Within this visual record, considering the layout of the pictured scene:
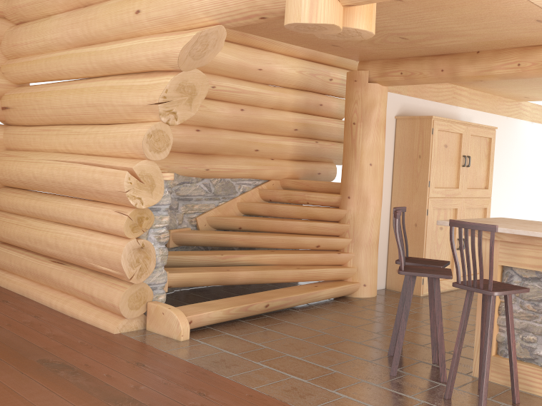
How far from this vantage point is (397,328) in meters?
5.63

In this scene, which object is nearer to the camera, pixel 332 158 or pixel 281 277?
pixel 281 277

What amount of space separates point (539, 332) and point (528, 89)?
19.6 feet

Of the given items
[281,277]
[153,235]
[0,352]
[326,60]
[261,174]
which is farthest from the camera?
[326,60]

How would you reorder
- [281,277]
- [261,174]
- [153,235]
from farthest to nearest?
[261,174]
[281,277]
[153,235]

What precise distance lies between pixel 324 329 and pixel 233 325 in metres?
0.92

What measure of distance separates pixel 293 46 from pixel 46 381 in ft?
18.9

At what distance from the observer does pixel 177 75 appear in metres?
5.57

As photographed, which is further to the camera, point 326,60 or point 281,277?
point 326,60

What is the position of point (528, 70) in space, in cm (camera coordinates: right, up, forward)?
(270, 140, 656)

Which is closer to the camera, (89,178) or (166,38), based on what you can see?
(166,38)

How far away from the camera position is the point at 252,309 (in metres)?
6.61

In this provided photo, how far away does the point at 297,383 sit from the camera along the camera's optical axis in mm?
4826

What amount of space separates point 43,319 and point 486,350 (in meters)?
4.21

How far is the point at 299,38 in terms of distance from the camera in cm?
689

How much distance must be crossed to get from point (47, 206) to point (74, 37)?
72.6 inches

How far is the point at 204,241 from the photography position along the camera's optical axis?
25.5 feet

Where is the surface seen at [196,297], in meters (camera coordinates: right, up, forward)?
(-0.88, -1.14, 7.64)

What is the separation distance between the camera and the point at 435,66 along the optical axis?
7281 mm

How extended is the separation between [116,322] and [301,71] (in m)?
4.57

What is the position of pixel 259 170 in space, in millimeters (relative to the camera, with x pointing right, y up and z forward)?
(-159, 439, 8628)

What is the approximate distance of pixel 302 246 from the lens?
806 centimetres

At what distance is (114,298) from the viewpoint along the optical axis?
19.6 feet
